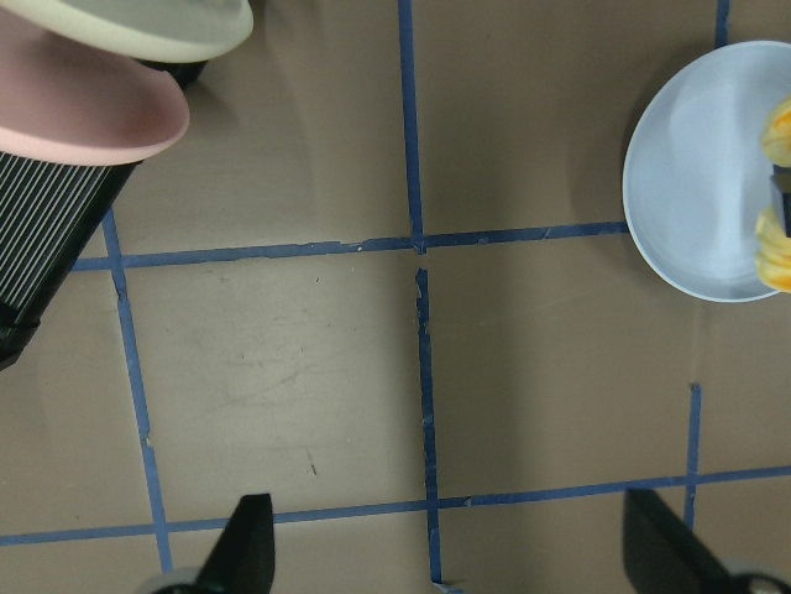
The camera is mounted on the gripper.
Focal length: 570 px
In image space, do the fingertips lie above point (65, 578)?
yes
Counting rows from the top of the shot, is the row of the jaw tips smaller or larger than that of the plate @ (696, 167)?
larger
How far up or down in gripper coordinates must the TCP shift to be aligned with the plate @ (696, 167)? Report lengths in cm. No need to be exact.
13 up
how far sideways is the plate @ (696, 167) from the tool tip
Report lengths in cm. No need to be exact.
23 right
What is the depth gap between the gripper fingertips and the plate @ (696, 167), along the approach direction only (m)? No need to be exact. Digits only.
0.32
